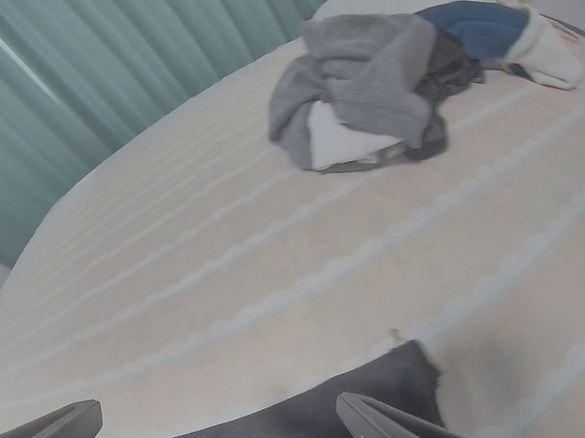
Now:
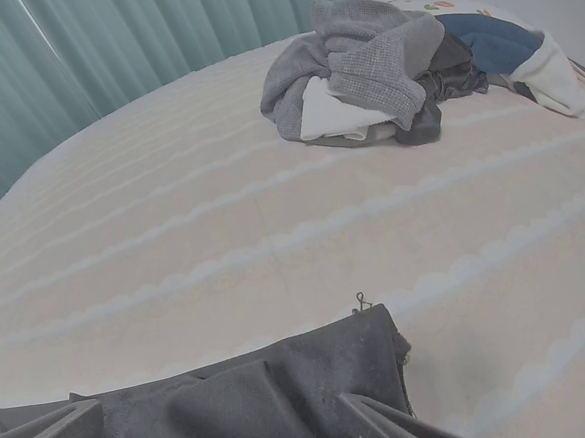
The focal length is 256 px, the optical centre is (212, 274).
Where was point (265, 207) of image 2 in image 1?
[294, 246]
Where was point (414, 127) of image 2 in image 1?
[423, 143]
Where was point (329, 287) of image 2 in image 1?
[364, 322]
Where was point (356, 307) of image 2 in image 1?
[392, 345]
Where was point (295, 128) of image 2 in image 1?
[307, 158]
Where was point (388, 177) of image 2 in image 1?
[405, 200]
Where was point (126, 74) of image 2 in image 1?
[127, 108]
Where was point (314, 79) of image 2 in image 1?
[317, 104]
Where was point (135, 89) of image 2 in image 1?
[138, 121]
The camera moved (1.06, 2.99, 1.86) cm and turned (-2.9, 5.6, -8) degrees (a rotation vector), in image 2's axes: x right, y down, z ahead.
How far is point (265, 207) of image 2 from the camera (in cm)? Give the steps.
In image 1: (294, 246)
Lens distortion: small
With the camera's turn undone = (294, 246) rotated by (2.9, -5.6, 8) degrees = (272, 244)
Shift in y = 244 - 207 = 37 px
Pixels from centre = 244 - 274 = -30 px
Depth = (focal length * move down - pixels from centre * move ahead) / shift = (256 * 2.99 - (-30) * 1.86) / 37 = (765.44 - (-55.8)) / 37 = 821.24 / 37 = 22.2 cm
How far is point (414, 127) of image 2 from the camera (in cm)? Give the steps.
In image 1: (423, 143)
Lens distortion: too large to triangulate
Estimated depth ~ 18.2 cm
